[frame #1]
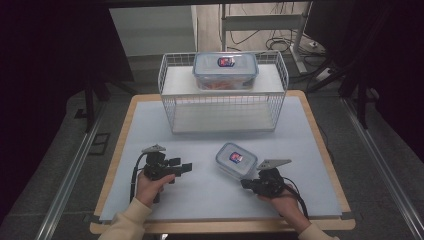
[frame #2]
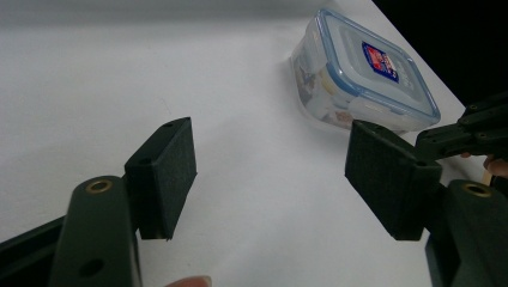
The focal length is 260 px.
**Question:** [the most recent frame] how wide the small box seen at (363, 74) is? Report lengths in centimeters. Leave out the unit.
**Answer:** 13.4

